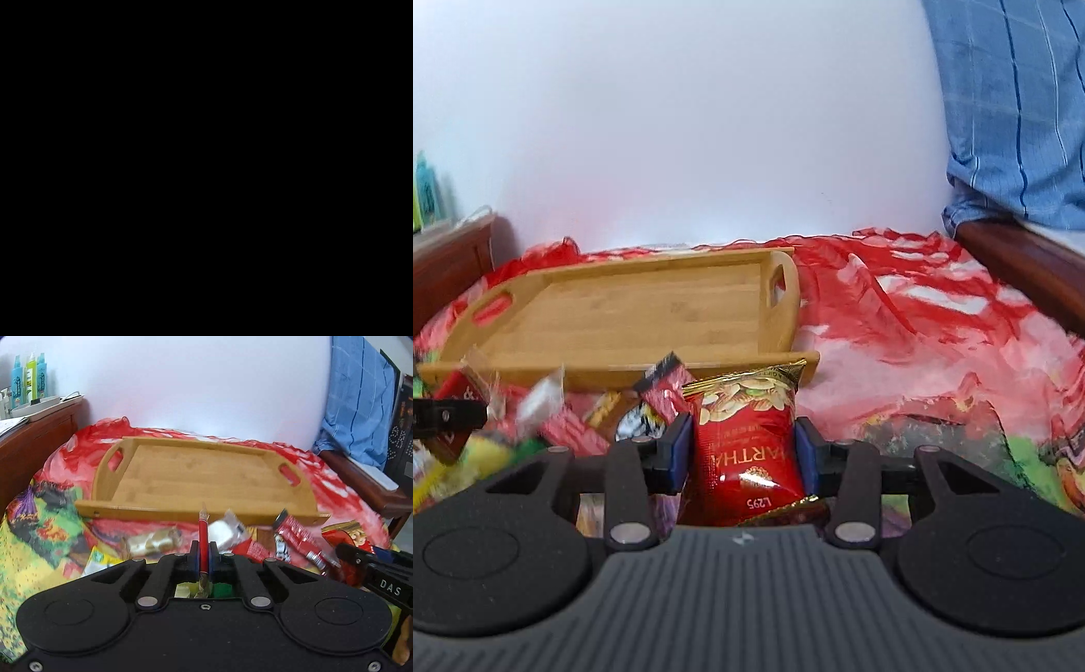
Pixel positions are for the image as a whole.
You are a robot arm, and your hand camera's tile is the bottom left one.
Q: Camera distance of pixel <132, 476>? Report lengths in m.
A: Pixel <132, 476> sits about 0.306 meters away.
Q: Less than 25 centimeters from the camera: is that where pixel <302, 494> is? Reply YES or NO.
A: NO
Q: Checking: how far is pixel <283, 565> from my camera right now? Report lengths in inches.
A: Estimated at 3.4 inches.
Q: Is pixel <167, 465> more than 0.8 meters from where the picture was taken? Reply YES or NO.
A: NO
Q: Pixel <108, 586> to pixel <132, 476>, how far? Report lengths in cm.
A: That's roughly 26.7 centimeters.
